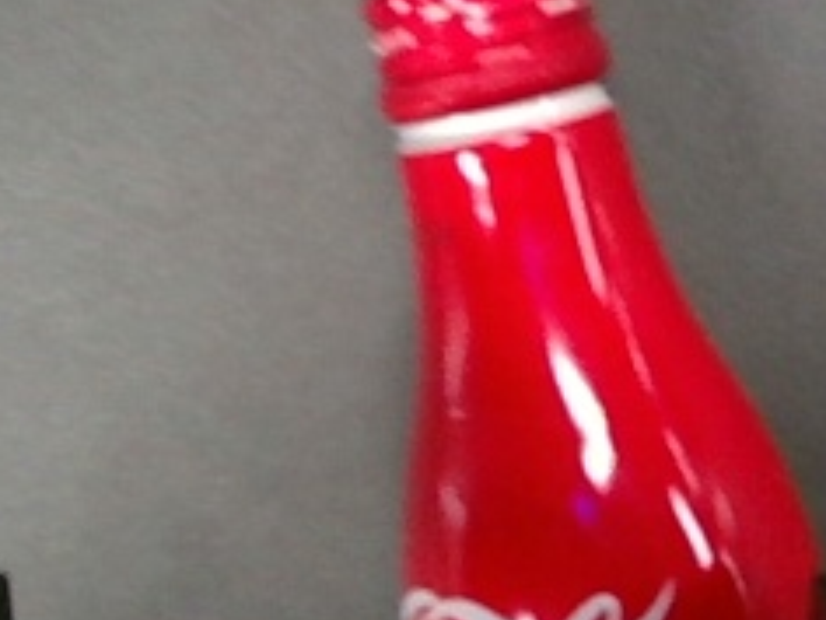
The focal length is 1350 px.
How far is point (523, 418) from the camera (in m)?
0.148
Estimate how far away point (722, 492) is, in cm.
14.9
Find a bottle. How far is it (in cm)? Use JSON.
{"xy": [610, 544], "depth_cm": 14.5}
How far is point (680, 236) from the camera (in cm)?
18.2
